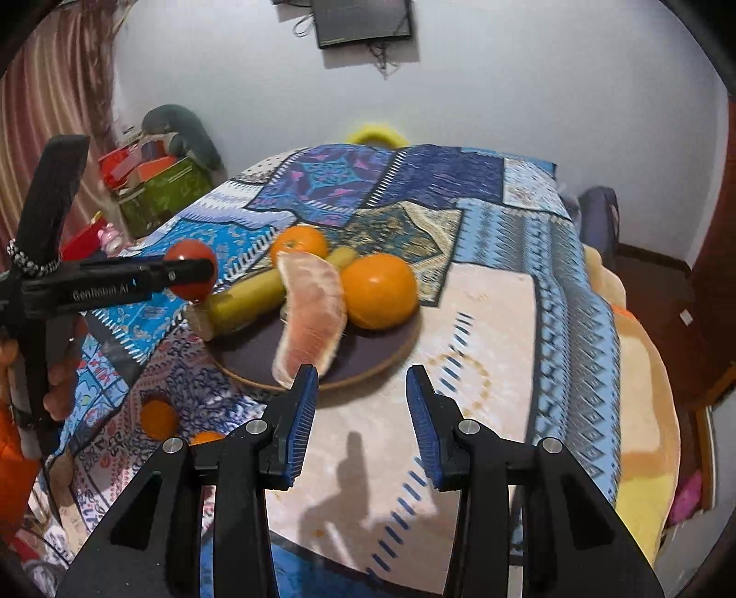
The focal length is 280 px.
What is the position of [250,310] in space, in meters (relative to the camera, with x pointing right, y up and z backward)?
(-0.089, -0.005, -0.224)

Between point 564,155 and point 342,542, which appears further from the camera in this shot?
point 564,155

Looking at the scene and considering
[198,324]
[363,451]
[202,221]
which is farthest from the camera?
[202,221]

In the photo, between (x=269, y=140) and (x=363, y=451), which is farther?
(x=269, y=140)

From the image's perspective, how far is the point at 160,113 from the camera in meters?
1.00

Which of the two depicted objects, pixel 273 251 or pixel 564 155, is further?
pixel 564 155

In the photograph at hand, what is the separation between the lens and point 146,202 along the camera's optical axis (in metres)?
1.09

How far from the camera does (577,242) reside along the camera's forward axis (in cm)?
29.1

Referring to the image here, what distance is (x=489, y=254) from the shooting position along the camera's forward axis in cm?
30.7

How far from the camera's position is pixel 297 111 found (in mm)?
1085

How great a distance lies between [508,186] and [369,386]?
368mm

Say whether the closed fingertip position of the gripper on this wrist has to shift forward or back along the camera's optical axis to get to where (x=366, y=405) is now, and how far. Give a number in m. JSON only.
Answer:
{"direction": "forward", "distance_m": 0.059}

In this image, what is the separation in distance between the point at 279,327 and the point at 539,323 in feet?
0.74

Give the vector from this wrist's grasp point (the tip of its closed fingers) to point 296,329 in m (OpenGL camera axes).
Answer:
(-0.042, 0.021, -0.051)

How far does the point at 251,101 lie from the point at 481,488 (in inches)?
61.66

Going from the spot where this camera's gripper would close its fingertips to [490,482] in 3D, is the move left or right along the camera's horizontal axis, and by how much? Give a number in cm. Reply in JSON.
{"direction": "right", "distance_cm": 2.9}

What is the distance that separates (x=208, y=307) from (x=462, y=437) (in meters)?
0.19

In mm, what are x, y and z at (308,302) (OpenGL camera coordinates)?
(-35, 2, -194)

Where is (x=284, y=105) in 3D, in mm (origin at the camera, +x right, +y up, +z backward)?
(-354, 943, -1073)

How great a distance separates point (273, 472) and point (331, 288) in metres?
0.15

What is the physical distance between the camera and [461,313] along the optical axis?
234 mm

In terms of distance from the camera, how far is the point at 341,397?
19.4 cm

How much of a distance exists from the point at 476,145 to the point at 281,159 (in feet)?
3.05

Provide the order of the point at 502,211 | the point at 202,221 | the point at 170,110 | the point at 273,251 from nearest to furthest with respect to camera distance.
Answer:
the point at 273,251
the point at 502,211
the point at 202,221
the point at 170,110

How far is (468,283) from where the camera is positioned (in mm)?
262

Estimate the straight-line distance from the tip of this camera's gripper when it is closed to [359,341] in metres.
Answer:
0.10

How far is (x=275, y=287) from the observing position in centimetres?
24.4
